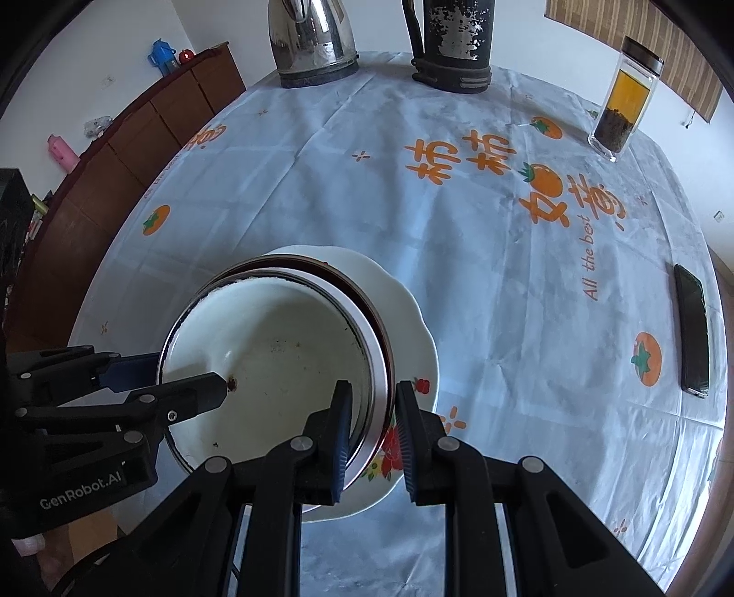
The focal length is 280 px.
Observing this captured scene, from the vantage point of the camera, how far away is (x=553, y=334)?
19.2 cm

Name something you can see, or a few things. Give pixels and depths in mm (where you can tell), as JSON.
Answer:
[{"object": "wooden cabinet", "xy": [137, 137]}, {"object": "white floral plate", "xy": [413, 321], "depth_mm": 164}, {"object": "black phone", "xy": [692, 331]}, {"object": "white enamel bowl", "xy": [275, 348], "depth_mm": 160}, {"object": "worn dark flask", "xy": [453, 46]}, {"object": "dark red bowl", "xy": [384, 331], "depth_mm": 121}]

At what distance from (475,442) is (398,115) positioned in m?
0.385

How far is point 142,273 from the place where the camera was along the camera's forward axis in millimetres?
263

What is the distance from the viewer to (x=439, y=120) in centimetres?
29.8

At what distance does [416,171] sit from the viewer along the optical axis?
0.262 metres

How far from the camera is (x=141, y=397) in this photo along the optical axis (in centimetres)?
8.3

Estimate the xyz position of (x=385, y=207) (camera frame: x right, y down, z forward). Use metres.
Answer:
(0.014, -0.101, 0.248)

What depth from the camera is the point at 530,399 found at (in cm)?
17.8

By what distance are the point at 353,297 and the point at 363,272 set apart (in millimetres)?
59

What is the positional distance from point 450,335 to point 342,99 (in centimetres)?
39.3

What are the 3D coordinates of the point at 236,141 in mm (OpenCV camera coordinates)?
(-202, -265, 333)

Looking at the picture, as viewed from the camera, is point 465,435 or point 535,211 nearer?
point 465,435

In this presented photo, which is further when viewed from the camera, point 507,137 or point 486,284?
point 507,137

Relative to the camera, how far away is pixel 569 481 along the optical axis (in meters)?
0.150

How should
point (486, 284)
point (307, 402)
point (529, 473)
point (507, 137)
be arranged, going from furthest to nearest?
point (507, 137) > point (486, 284) > point (307, 402) > point (529, 473)

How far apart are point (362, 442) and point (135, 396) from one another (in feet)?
0.322

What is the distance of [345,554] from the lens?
150 mm
